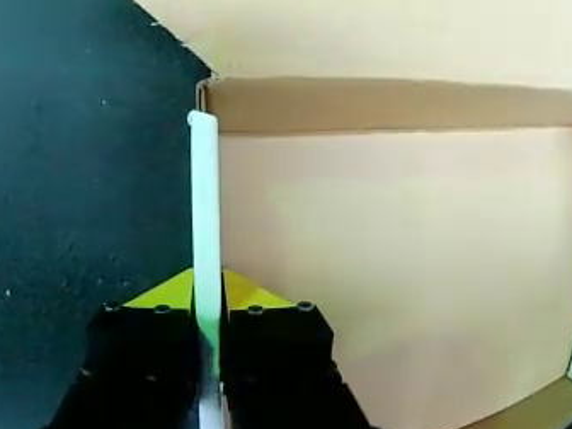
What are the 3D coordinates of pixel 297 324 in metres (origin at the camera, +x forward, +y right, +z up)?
(0.082, 0.003, -0.026)

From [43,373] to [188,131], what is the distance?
113 mm

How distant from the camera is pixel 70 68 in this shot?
10.5 cm

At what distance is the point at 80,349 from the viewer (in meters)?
0.112

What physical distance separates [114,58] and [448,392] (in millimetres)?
187

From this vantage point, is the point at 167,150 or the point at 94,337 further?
the point at 167,150

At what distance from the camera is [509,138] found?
0.125 metres

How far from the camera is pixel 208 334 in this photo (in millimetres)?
89

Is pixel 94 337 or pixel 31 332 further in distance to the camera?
pixel 31 332

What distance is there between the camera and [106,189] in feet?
0.359

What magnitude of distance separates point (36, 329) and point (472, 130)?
0.597ft

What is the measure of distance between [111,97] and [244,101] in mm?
48

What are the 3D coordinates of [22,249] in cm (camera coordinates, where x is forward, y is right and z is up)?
(10.7, -9.4, -1.8)

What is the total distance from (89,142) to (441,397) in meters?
0.172

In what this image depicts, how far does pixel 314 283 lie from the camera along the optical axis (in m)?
0.119

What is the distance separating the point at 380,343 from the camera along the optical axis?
12.3cm

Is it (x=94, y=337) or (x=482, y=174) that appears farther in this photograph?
(x=482, y=174)

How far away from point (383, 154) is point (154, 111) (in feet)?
0.258

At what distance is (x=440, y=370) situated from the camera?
0.419 feet

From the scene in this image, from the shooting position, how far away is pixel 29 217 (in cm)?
10.6

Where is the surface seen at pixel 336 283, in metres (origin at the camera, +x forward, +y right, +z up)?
(0.119, 0.017, -0.023)
